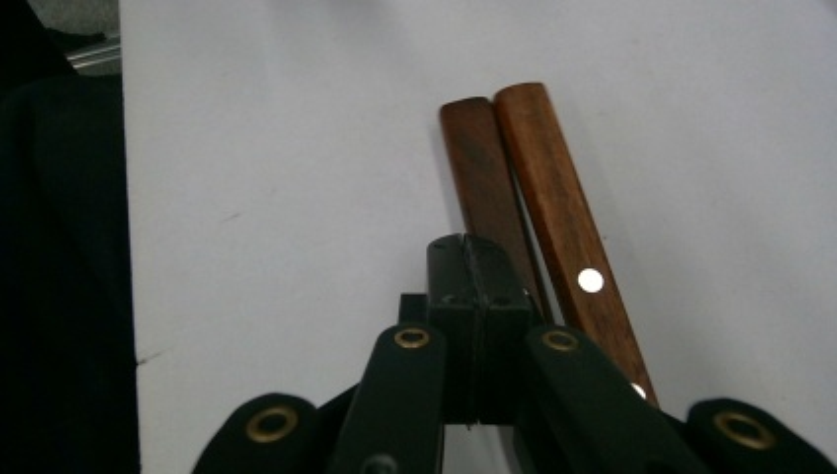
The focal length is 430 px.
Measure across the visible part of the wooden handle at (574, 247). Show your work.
Real size ~ 1.5 cm
Edge pixels: (545, 258), (599, 239)
Size in the image = sqrt((599 - 545)**2 + (258 - 239)**2) = 57 px
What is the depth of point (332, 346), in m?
0.112
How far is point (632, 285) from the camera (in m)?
0.113
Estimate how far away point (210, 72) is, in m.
0.150
